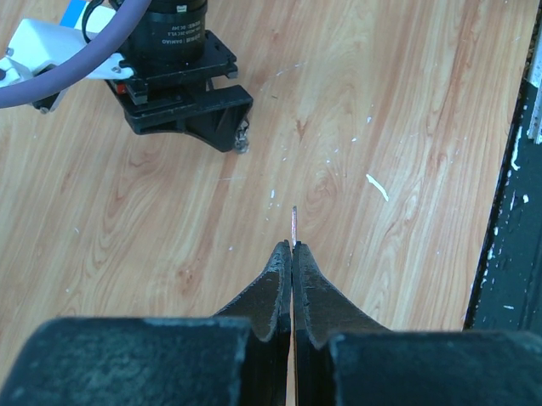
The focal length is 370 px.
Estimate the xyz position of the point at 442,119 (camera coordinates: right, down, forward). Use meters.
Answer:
(0.174, -0.085, 0.362)

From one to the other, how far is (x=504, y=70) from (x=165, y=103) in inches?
13.08

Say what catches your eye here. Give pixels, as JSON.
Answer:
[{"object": "key", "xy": [294, 223]}]

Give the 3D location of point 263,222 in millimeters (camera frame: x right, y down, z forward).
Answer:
(-7, 21, 379)

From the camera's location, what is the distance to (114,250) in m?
0.403

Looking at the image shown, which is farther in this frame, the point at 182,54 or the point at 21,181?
the point at 21,181

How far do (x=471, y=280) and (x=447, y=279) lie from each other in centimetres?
2.3

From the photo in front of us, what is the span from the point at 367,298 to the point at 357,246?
0.167 ft

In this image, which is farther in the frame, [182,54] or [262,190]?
[262,190]

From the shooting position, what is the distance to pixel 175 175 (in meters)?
0.404

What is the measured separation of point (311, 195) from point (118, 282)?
223mm

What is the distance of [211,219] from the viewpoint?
0.390m

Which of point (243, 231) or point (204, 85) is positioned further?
point (243, 231)

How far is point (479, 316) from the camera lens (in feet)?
1.075

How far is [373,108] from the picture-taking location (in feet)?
1.235

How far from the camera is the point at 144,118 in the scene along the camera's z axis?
0.270 m

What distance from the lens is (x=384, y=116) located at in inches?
14.70

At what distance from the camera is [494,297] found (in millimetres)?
328
